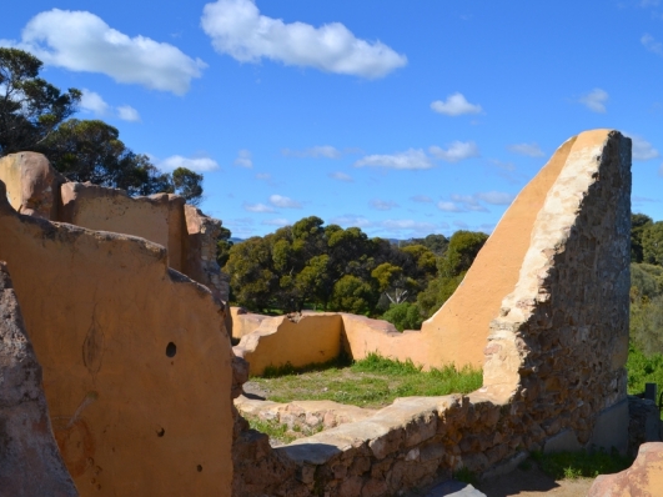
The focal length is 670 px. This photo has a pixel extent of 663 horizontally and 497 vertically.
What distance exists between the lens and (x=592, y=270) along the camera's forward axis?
8164mm

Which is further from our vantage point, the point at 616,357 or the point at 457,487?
the point at 616,357

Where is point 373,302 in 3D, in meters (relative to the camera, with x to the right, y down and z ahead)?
(1.45, 1.86, 23.17)

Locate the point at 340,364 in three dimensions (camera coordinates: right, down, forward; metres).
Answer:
(0.14, 1.92, 11.22)

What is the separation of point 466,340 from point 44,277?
23.1ft

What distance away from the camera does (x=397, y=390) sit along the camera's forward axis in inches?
335

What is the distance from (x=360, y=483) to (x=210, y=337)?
2147 millimetres

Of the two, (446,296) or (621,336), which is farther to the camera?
(446,296)

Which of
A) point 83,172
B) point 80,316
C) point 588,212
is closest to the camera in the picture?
point 80,316

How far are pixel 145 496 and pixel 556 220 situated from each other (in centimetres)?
583

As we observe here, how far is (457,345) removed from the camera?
30.5 ft

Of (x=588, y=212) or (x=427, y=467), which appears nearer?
(x=427, y=467)

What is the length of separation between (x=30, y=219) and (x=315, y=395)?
6169 mm

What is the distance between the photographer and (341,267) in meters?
25.3

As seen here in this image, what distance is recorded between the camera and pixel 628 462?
828 centimetres

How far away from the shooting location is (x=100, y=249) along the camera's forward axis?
3.20 m

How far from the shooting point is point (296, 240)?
2532 centimetres

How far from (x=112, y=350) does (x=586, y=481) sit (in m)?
5.44

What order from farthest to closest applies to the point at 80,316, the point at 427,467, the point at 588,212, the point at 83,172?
1. the point at 83,172
2. the point at 588,212
3. the point at 427,467
4. the point at 80,316

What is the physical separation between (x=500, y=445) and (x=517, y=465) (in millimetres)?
421

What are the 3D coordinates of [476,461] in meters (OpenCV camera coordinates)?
(1.38, 2.04, 6.49)

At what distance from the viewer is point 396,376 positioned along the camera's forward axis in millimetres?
9660

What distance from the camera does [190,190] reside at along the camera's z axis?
24950 mm
